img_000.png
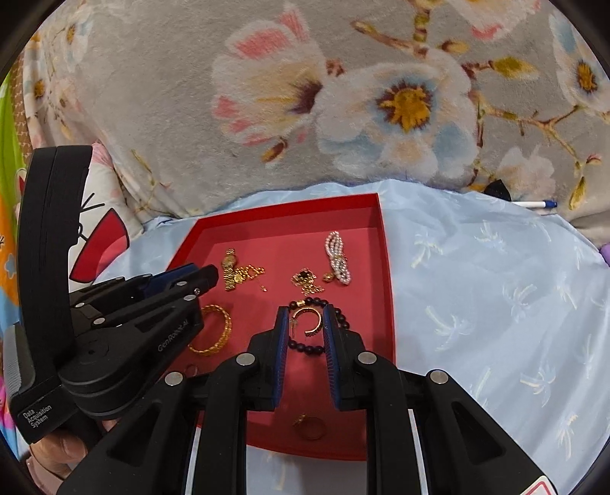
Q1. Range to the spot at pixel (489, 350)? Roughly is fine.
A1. about 146 mm

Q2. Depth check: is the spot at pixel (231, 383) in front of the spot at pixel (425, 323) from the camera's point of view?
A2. yes

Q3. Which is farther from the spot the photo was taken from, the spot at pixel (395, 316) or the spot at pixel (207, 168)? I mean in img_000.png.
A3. the spot at pixel (207, 168)

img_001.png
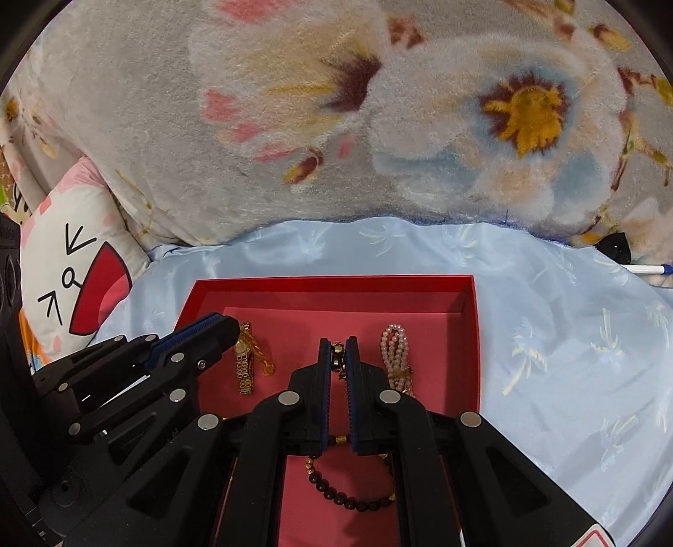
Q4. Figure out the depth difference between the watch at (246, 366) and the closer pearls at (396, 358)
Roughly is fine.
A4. about 35 mm

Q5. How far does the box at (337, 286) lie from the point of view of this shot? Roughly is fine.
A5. about 187 mm

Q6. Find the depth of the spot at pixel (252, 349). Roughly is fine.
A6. about 217 mm

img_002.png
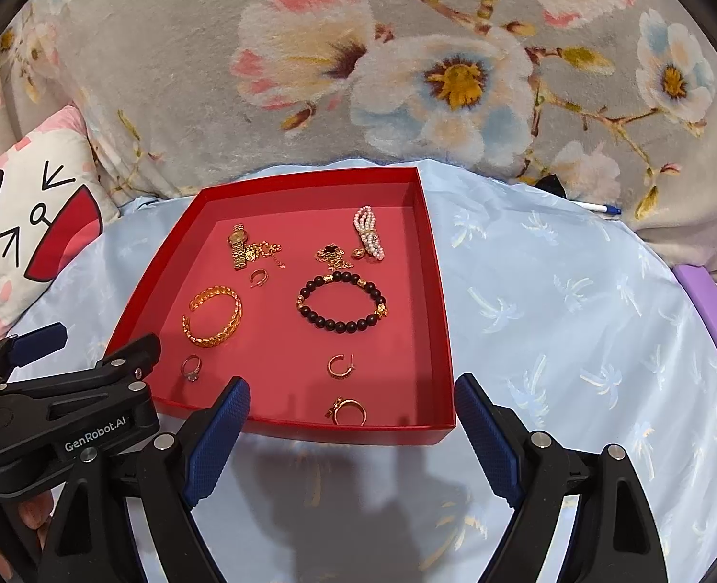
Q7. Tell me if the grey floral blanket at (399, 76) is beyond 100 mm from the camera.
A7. yes

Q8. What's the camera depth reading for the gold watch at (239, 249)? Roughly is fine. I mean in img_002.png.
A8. about 275 mm

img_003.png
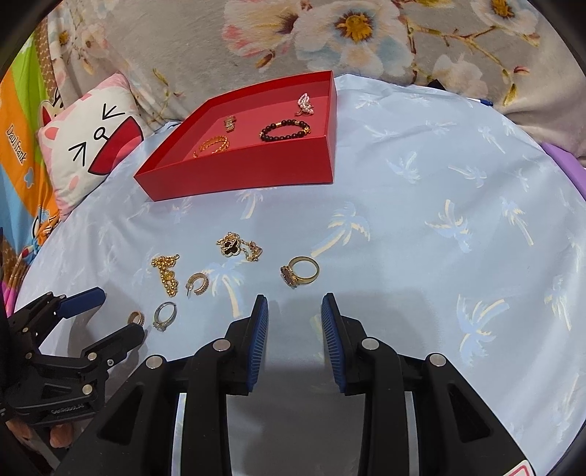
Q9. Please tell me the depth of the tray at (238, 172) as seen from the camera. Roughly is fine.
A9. about 205 mm

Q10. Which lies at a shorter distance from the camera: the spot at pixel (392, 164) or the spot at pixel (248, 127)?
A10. the spot at pixel (392, 164)

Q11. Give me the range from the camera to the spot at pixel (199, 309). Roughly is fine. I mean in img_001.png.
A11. about 231 mm

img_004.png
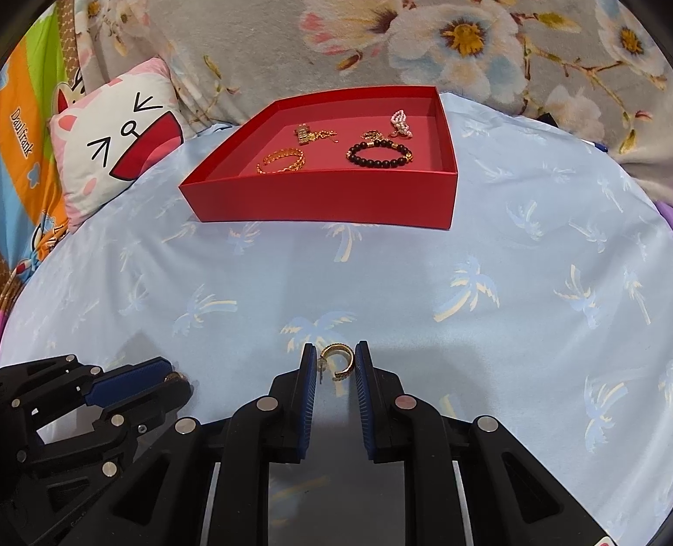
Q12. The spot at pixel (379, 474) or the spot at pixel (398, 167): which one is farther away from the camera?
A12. the spot at pixel (398, 167)

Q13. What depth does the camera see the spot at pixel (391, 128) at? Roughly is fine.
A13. about 307 mm

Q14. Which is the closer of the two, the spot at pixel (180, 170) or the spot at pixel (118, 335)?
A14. the spot at pixel (118, 335)

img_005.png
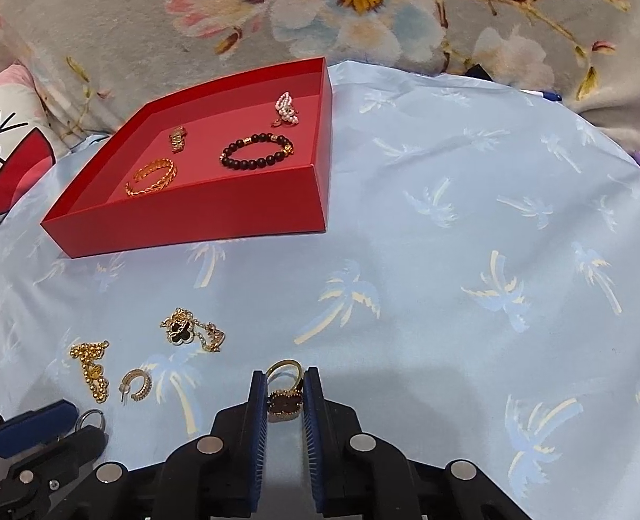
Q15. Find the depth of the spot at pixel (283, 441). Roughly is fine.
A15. about 118 mm

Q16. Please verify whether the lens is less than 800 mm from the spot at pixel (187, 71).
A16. yes

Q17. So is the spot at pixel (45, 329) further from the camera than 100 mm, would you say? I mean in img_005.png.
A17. yes

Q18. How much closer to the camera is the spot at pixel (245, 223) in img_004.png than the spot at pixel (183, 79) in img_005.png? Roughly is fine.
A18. 209 mm

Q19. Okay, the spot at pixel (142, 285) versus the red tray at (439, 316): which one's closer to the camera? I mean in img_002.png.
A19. the red tray at (439, 316)

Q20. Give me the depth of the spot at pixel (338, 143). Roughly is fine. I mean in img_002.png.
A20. about 354 mm

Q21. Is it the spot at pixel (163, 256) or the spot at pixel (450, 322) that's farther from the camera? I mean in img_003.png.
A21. the spot at pixel (163, 256)

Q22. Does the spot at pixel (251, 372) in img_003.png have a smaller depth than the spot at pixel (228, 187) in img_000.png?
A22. yes

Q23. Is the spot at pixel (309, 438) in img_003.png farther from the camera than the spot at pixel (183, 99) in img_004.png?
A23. no

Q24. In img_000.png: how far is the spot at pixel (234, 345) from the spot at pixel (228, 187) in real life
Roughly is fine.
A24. about 294 mm

